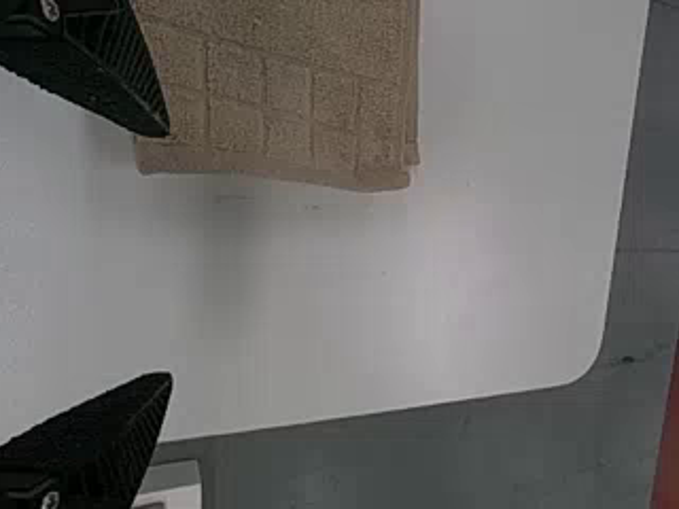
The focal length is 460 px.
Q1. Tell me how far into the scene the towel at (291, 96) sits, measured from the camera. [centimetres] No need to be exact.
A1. 24 centimetres

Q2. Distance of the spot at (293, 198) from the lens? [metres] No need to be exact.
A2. 0.27 metres

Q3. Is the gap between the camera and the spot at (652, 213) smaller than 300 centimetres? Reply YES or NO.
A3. YES

